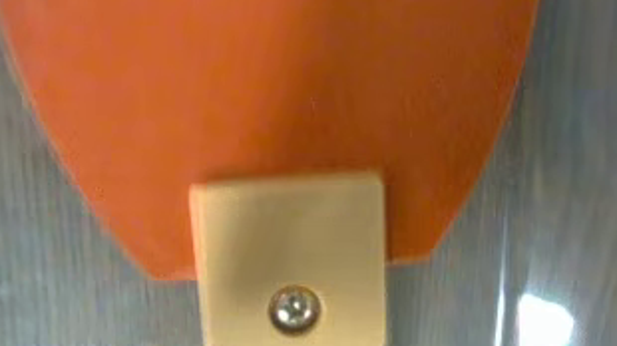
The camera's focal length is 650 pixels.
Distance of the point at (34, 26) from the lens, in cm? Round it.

The depth is 11 centimeters.

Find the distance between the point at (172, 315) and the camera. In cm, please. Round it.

It's 14 centimeters away.

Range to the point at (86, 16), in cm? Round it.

11 centimeters.

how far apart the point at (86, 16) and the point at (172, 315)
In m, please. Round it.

0.06 meters

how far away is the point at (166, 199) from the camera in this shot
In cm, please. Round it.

Roughly 12 centimeters from the viewpoint.

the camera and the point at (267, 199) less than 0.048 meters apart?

No

